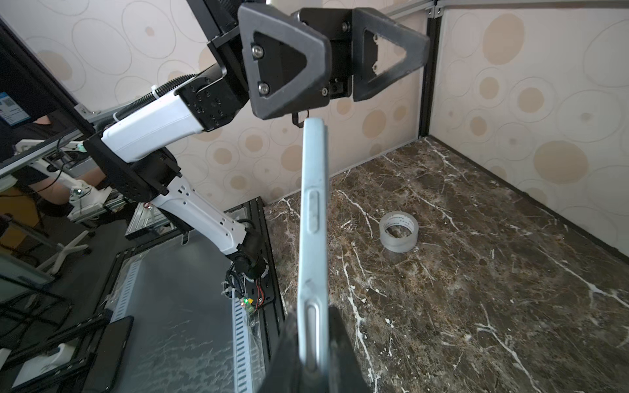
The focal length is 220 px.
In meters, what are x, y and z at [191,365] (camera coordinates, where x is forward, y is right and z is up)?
(0.510, -0.283, -0.369)

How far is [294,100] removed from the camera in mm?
143

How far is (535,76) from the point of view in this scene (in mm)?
518

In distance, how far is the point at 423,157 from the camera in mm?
807

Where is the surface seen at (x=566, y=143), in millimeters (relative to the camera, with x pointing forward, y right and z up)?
(509, 588, 112)

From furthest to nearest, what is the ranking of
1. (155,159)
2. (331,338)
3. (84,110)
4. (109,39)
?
(84,110) > (109,39) > (155,159) > (331,338)

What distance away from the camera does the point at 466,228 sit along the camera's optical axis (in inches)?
22.84

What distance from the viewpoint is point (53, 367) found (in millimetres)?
577

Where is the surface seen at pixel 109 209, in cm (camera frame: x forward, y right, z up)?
(109.2, -101.6, -6.6)

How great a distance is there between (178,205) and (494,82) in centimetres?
84.5

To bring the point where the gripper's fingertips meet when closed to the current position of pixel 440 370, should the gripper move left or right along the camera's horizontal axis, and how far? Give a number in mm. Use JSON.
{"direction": "right", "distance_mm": 233}

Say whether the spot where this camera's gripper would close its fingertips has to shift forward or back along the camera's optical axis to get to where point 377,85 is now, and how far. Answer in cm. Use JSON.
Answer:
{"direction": "forward", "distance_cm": 8.8}

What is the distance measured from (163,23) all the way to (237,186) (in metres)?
0.465

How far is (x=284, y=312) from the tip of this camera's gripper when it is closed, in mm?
510

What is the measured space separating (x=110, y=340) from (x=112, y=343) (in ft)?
0.043

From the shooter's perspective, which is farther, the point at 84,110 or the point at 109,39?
the point at 84,110

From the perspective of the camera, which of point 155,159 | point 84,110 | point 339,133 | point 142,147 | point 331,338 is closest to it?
point 331,338

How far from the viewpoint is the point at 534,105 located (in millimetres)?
542

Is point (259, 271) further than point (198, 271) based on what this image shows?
No

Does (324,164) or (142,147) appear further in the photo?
(142,147)

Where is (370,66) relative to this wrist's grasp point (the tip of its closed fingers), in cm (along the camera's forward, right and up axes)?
(9.9, 5.0, 15.6)

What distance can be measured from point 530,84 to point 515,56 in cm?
7.4

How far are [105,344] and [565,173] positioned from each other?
124.1 centimetres

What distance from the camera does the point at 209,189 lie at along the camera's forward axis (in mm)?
789

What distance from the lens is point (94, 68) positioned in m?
0.519

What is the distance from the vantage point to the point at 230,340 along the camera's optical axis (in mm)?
529

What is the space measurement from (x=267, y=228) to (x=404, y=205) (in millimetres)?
448
